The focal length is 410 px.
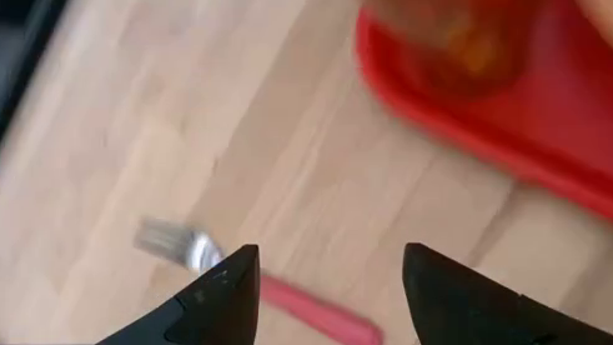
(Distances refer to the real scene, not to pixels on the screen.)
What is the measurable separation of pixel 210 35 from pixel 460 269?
0.315 meters

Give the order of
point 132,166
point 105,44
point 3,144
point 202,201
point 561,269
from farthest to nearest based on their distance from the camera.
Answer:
point 3,144, point 105,44, point 132,166, point 202,201, point 561,269

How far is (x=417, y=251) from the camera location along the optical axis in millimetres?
98

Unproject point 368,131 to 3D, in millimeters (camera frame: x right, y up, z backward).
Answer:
(40, 26, -267)

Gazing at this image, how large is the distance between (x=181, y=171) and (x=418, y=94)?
0.192 meters

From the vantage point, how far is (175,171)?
33.1 centimetres

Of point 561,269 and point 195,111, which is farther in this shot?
point 195,111

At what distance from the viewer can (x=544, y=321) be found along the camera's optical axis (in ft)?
0.211

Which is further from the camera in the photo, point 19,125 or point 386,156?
point 19,125

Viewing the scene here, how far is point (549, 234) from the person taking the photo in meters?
0.213

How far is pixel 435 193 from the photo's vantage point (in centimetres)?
24.2

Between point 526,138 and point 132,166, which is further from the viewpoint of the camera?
point 132,166

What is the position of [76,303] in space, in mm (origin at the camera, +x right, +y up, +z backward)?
(-207, -117, -348)

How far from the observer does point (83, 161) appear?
38.4 centimetres

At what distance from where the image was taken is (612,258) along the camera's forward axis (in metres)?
0.200

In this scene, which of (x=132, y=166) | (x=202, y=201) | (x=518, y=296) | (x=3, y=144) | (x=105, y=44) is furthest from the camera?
(x=3, y=144)

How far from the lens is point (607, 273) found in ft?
0.654

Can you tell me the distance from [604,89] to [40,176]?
475mm

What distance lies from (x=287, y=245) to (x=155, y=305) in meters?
0.126

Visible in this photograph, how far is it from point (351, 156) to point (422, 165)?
46 millimetres

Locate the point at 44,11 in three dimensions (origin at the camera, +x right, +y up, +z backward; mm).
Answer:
(-295, 180, -451)

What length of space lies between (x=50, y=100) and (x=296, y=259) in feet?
1.124

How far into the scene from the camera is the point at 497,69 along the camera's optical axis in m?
0.227
